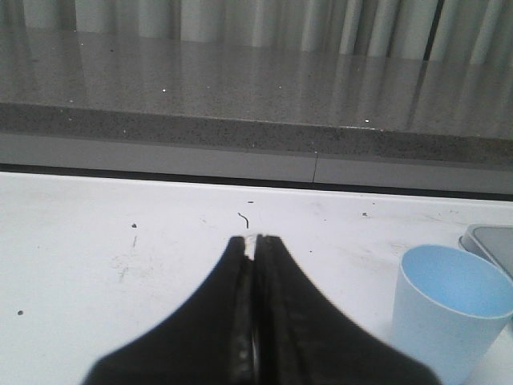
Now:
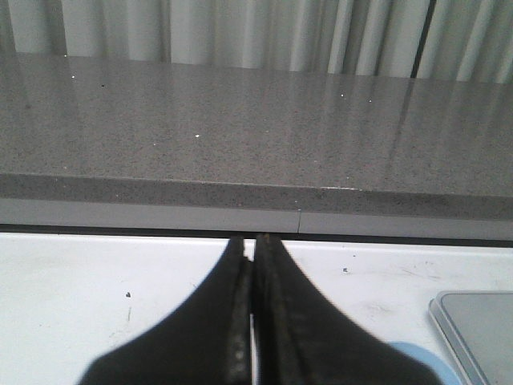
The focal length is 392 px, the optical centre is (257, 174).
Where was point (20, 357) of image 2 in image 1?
[14, 273]
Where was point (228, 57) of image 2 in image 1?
[238, 36]
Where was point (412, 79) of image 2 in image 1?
[425, 60]
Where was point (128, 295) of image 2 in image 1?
[134, 226]
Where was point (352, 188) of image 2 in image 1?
[372, 128]
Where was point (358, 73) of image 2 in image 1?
[370, 54]
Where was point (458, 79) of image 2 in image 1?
[472, 62]
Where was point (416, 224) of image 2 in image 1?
[439, 172]
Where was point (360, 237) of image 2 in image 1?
[379, 187]
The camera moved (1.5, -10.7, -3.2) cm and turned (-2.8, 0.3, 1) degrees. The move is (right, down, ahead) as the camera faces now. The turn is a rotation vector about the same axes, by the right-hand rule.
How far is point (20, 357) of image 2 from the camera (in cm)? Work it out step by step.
Match in image 1: (14, 273)
Lens distortion: small
Corrected for the turn = (14, 273) rotated by (2.8, -0.3, -1) degrees = (16, 257)
Disparity in y = 257 - 357 = -100 px
Pixels from centre = 257 - 174 = 83 px
Depth = (focal length * move down - pixels from centre * move ahead) / disparity = (392 * (-10.7) - 83 * (-3.2)) / (-100) = (-4194.4 - (-265.6)) / (-100) = -3928.8 / (-100) = 39.3 cm
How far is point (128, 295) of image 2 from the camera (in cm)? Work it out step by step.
Match in image 1: (134, 226)
Lens distortion: small
Corrected for the turn = (134, 226) rotated by (2.8, -0.3, -1) degrees = (133, 209)
Disparity in y = 209 - 295 = -86 px
Pixels from centre = 209 - 174 = 35 px
Depth = (focal length * move down - pixels from centre * move ahead) / disparity = (392 * (-10.7) - 35 * (-3.2)) / (-86) = (-4194.4 - (-112)) / (-86) = -4082.4 / (-86) = 47.5 cm
